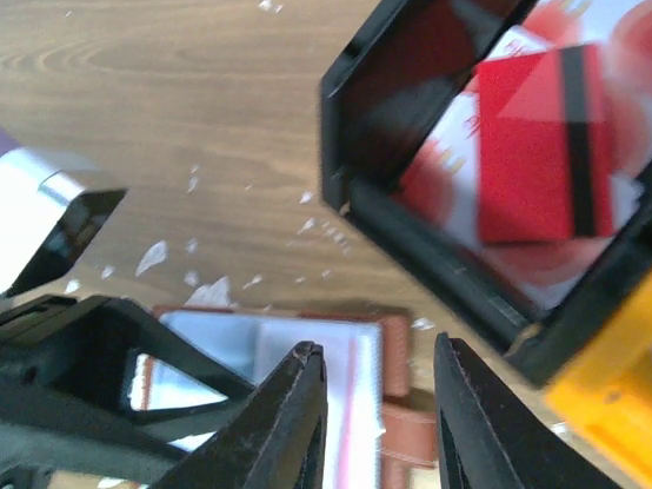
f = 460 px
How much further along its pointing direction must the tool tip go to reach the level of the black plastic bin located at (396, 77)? I'd say 115 mm.
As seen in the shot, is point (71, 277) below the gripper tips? No.
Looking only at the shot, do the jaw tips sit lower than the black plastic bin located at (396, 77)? Yes.
